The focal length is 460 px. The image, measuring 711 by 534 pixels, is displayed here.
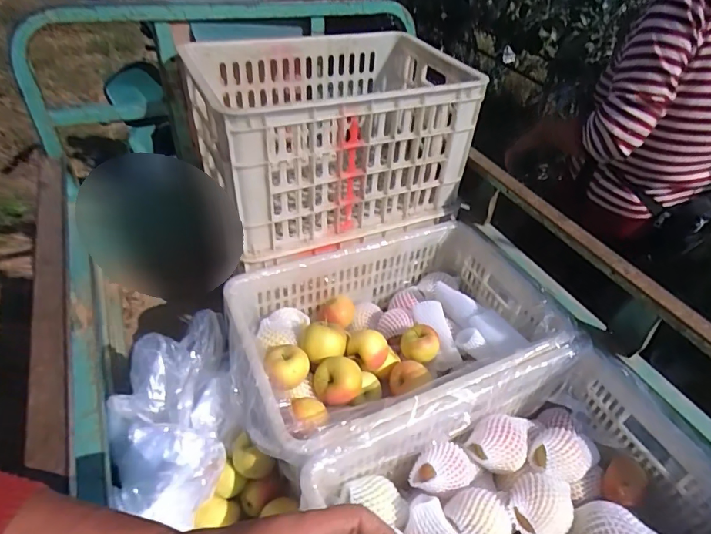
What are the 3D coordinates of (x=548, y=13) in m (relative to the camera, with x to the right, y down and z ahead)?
(0.786, -1.030, 1.819)

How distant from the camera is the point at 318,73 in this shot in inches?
40.00

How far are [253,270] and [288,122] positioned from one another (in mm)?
276

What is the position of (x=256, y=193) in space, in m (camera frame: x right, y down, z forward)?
(-0.168, -0.126, 0.781)

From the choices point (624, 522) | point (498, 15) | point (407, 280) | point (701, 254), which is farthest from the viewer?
point (498, 15)

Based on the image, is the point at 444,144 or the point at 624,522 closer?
the point at 624,522

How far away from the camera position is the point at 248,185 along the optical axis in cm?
76.8

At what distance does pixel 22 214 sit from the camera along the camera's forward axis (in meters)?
2.10

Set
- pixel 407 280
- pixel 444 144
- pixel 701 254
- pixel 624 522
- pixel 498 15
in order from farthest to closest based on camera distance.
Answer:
pixel 498 15 > pixel 701 254 > pixel 407 280 > pixel 444 144 > pixel 624 522

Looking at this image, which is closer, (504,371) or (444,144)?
(504,371)

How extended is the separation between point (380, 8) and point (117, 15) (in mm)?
530

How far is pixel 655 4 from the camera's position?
75.9 centimetres

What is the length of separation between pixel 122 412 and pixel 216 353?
0.16 metres

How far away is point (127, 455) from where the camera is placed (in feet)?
2.17

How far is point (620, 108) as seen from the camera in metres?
0.83

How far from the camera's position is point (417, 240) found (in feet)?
3.11

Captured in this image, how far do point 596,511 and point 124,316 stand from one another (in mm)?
1027

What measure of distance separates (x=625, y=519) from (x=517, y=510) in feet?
0.46

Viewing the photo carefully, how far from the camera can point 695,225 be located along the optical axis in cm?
91.8

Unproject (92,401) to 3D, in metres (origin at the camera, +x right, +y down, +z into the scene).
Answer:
(-0.370, 0.188, 0.660)

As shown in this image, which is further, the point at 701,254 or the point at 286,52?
the point at 701,254

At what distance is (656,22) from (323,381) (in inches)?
31.93

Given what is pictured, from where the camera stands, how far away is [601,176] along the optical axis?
3.189 ft
